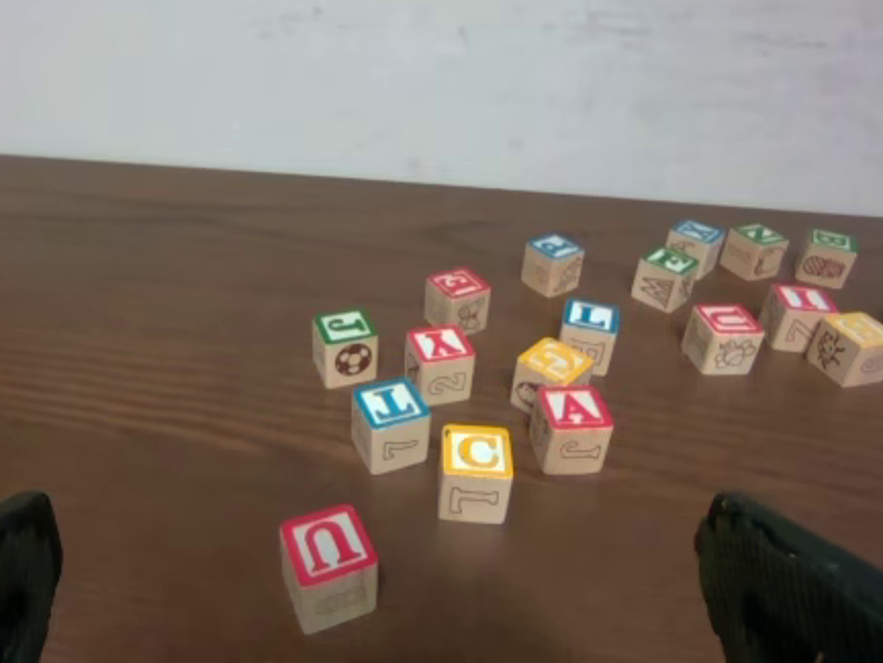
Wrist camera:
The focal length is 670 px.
With the gripper opened to 3.5 inches, will the blue-lettered wooden cube near (554, 254) fit between the fingers?
Answer:
yep
Depth of the blue-lettered wooden cube near (554, 254) from the viewer? I need it in inches. A rough figure will do.
Answer:
17 inches
